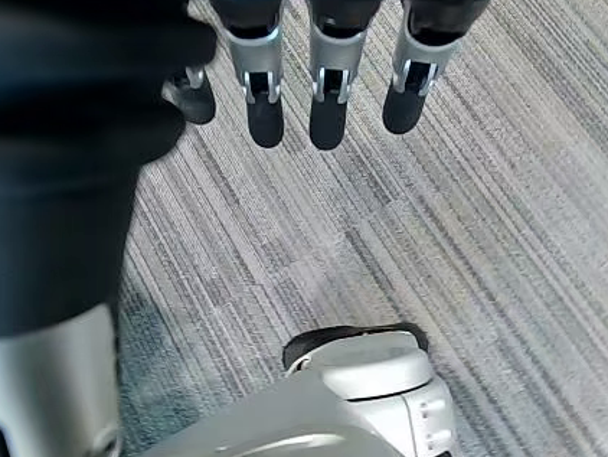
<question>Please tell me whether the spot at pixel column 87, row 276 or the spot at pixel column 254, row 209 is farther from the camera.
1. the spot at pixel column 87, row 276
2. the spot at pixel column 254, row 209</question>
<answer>2.</answer>
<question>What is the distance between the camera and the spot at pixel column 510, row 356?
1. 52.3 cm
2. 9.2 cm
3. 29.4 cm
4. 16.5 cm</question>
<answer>1.</answer>
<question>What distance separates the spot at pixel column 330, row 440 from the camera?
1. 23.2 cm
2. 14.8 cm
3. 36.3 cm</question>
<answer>2.</answer>
